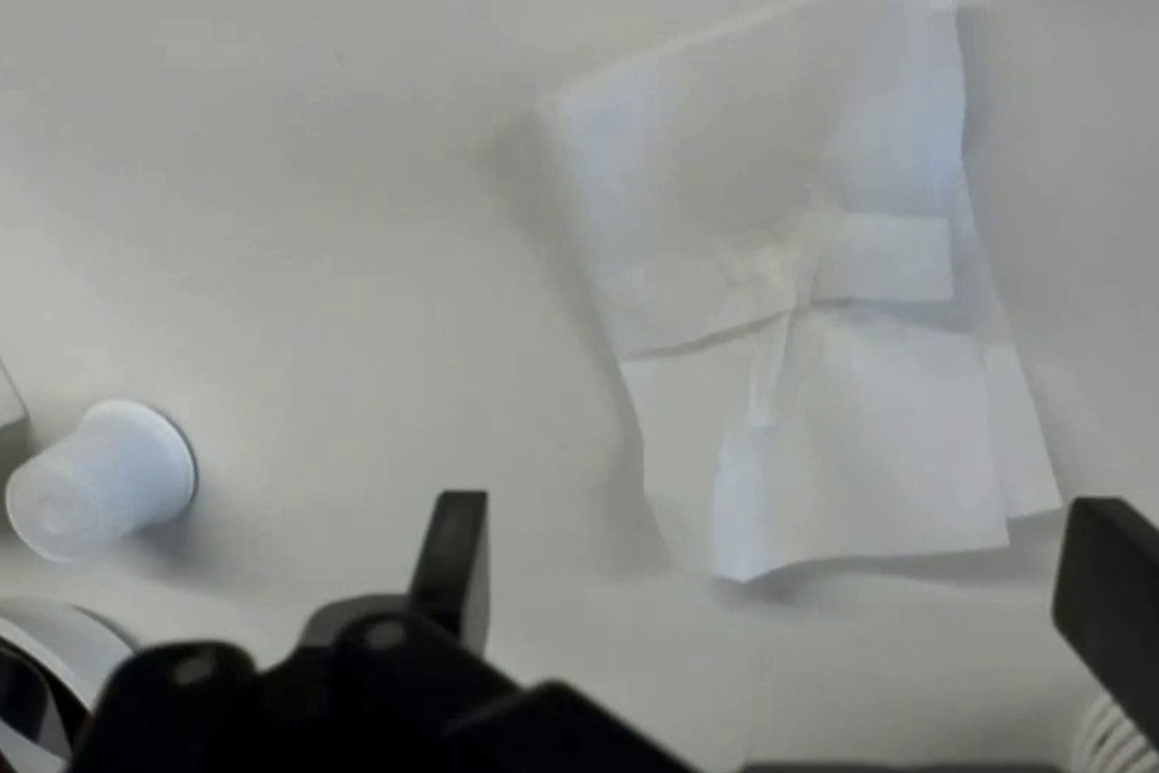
please estimate depth for the upturned white cup
In mm, please. Digits only.
Answer:
363
How wide should I open the fingers to get around the upturned white cup, in mm? Digits only.
Answer:
42
What depth does the camera see the white table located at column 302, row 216 at, in mm? Digits only.
Answer:
353
Length of the straight line joining the white table and the upturned white cup located at column 104, row 478, in mm? Digits only.
Answer:
112
